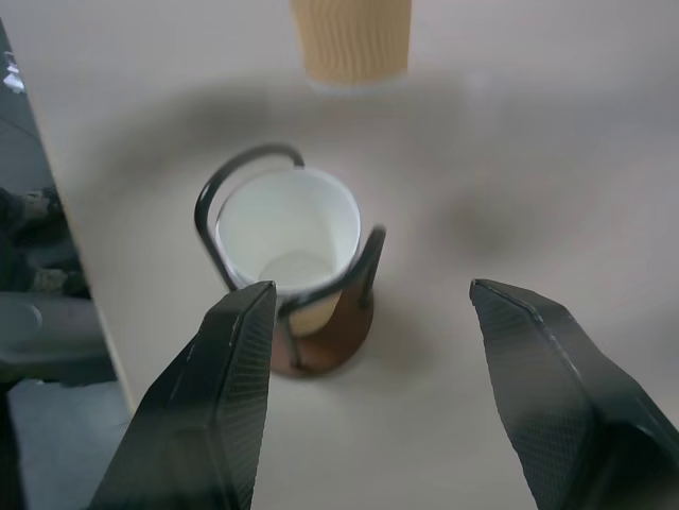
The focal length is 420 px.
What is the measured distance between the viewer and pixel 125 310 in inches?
11.91

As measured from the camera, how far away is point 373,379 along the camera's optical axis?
281 mm

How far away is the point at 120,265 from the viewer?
0.32 metres

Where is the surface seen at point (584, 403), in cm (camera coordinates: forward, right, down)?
(6.1, 3.7, 2.2)

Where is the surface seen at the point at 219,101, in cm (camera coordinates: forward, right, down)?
(38.9, -10.7, -14.3)

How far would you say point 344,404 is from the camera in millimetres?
274

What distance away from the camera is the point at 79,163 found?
1.174ft

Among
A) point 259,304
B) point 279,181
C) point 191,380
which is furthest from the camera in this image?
point 279,181

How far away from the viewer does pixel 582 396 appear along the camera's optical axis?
6.1 centimetres

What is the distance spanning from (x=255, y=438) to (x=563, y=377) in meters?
0.05

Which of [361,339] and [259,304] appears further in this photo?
[361,339]

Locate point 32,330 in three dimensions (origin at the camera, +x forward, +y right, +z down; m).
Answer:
(0.395, -0.288, 0.073)

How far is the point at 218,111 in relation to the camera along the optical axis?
38.4 centimetres

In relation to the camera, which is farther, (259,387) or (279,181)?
(279,181)

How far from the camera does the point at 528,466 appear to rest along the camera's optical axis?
74 millimetres

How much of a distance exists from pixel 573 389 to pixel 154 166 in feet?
1.20

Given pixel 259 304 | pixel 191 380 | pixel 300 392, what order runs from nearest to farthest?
pixel 191 380
pixel 259 304
pixel 300 392

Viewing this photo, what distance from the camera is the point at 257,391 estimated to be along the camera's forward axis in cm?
8.0

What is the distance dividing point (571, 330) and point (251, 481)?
0.06 metres

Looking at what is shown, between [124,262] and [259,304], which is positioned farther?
[124,262]

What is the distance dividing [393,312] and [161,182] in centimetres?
21.9

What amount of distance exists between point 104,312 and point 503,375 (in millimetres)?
297
